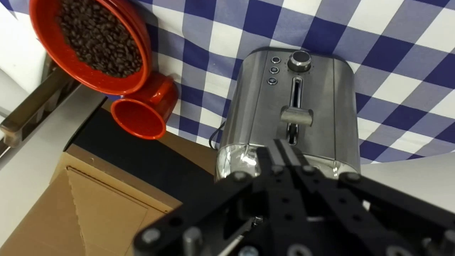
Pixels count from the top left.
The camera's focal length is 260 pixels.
Toward which side of the frame must the toaster be moved to get to the red cup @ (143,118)? Say left or right.
Answer: Left
Judging by the image, which way, down or up, should the cardboard box @ (98,203) go to reach the toaster?
Answer: Up
To end up at the round knob, should the red cup be nudged left or right?
Answer: Right
If the cardboard box @ (98,203) stays put, which way does the round knob go to reach it, right or left?
Answer: Left
